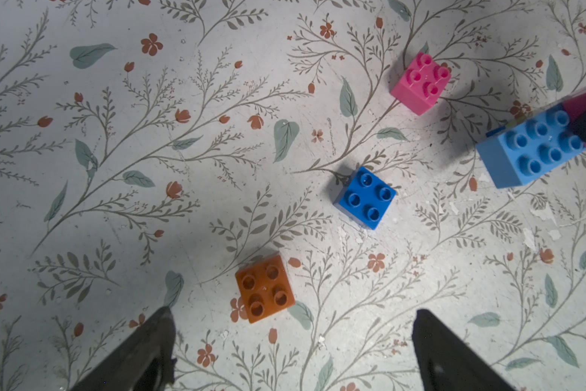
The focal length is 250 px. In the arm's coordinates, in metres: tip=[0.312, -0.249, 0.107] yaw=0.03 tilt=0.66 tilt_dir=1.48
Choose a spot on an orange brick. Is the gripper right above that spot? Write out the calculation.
Orange brick: at (267, 297)
Where the gripper would land: (291, 282)
Gap right in the picture ~ -0.015 m
Gap up in the picture ~ -0.008 m
Picture right, in the arm's axes = (cos(yaw), sin(yaw)) = (cos(0.03), sin(0.03)) = (1.000, 0.030)
Picture up, in the arm's axes = (-sin(yaw), cos(yaw)) = (-0.030, 1.000)
Move = gap right * picture right + gap up * picture up = -0.015 * (1.000, 0.030) + (-0.008) * (-0.030, 1.000) = (-0.015, -0.008) m
Goal = tip + move = (0.312, -0.249) + (-0.015, -0.008) = (0.297, -0.257) m
Distance to move = sqrt((-0.015)**2 + (-0.008)**2) = 0.017 m
Lined up (within 0.02 m)? 0.017 < 0.02, so yes
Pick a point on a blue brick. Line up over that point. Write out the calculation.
Blue brick: at (365, 198)
Where the gripper would land: (291, 282)
Gap right in the picture ~ 0.053 m
Gap up in the picture ~ 0.052 m
Picture right, in the arm's axes = (cos(yaw), sin(yaw)) = (cos(0.03), sin(0.03)) = (1.000, 0.030)
Picture up, in the arm's axes = (-sin(yaw), cos(yaw)) = (-0.030, 1.000)
Move = gap right * picture right + gap up * picture up = 0.053 * (1.000, 0.030) + 0.052 * (-0.030, 1.000) = (0.051, 0.054) m
Goal = tip + move = (0.312, -0.249) + (0.051, 0.054) = (0.363, -0.195) m
Distance to move = sqrt(0.051**2 + 0.054**2) = 0.074 m
Lined up before the move (within 0.02 m)? 0.074 >= 0.02, so no
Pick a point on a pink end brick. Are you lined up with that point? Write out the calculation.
Pink end brick: at (417, 90)
Where the gripper would land: (291, 282)
Gap right in the picture ~ 0.097 m
Gap up in the picture ~ 0.131 m
Picture right, in the arm's axes = (cos(yaw), sin(yaw)) = (cos(0.03), sin(0.03)) = (1.000, 0.030)
Picture up, in the arm's axes = (-sin(yaw), cos(yaw)) = (-0.030, 1.000)
Move = gap right * picture right + gap up * picture up = 0.097 * (1.000, 0.030) + 0.131 * (-0.030, 1.000) = (0.093, 0.134) m
Goal = tip + move = (0.312, -0.249) + (0.093, 0.134) = (0.405, -0.115) m
Distance to move = sqrt(0.093**2 + 0.134**2) = 0.163 m
Lined up (within 0.02 m)? 0.163 >= 0.02, so no
